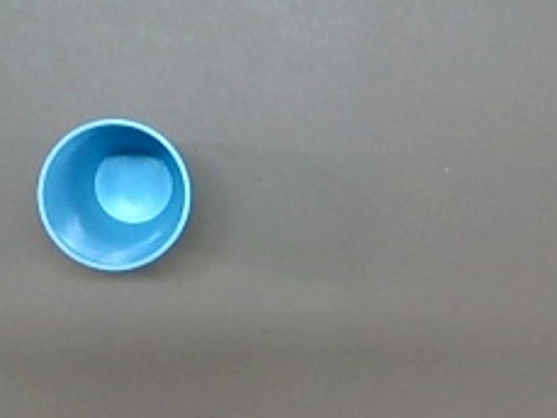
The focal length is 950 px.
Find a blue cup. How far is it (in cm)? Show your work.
Position in the image: (110, 181)
Endpoints: (114, 120), (114, 270)
Size in the image = 270 - 120 = 150 px
Actual size ≈ 9.0 cm
Depth = focal length × actual size / size in the image = 950 × 9.0 / 150 = 57.0 cm
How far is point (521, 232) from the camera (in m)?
0.61
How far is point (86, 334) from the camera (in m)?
0.61
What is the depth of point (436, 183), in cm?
60.5
